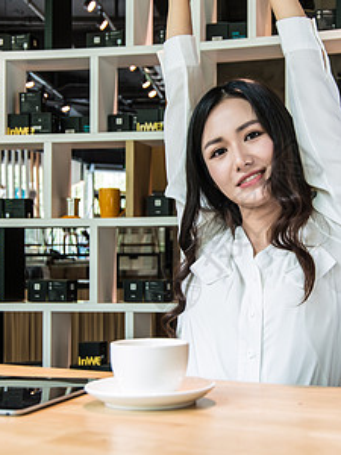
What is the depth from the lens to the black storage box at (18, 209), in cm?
358.0
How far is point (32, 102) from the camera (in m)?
3.586
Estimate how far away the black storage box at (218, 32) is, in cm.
335.5
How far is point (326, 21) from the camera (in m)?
3.246
